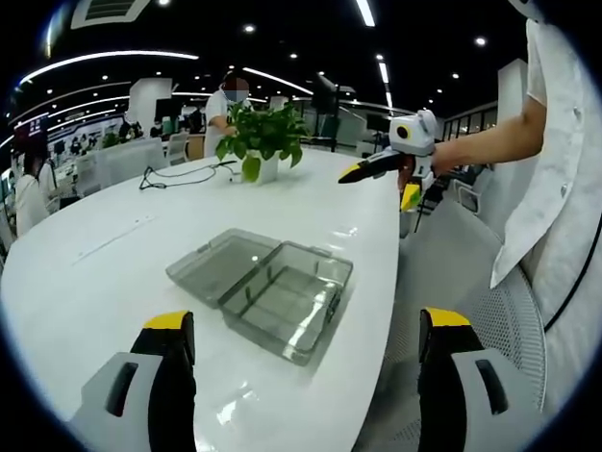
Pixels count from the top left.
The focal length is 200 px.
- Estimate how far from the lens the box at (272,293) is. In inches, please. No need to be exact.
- Approximately 11 in.
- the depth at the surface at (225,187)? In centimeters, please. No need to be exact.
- Roughly 68 cm from the viewpoint.
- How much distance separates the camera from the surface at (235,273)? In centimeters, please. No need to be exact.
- Somewhere near 27 cm.
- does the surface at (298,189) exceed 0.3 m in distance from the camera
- Yes
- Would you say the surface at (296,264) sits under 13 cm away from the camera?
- No
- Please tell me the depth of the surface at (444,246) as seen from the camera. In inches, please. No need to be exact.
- The surface at (444,246) sits about 11 in away.
